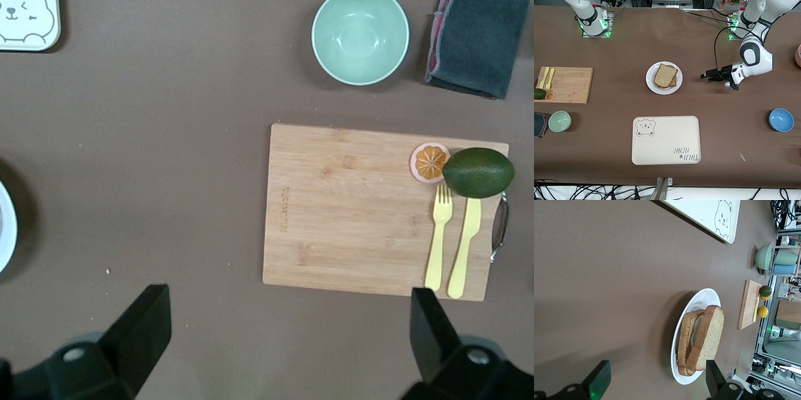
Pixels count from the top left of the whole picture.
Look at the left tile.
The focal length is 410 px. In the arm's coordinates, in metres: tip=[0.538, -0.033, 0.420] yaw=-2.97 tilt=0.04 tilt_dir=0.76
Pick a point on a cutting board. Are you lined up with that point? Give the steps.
Cutting board: pixel (341, 211)
Where the gripper would land: (320, 150)
Gap right in the image ~ 0.029 m
Gap up in the image ~ -0.087 m
Image right, in the arm's axes = (cos(yaw), sin(yaw)) = (cos(-2.97), sin(-2.97)) = (-0.985, -0.171)
Image up, in the arm's axes = (-sin(yaw), cos(yaw)) = (0.171, -0.985)
Move = gap right * image right + gap up * image up = 0.029 * (-0.985, -0.171) + (-0.087) * (0.171, -0.985) = (-0.043, 0.081) m
New position = tip + move = (0.538, -0.033) + (-0.043, 0.081) = (0.495, 0.048) m
Length of the move = sqrt((-0.043)**2 + 0.081**2) = 0.092 m
Lined up (within 0.02 m)? 0.092 >= 0.02, so no
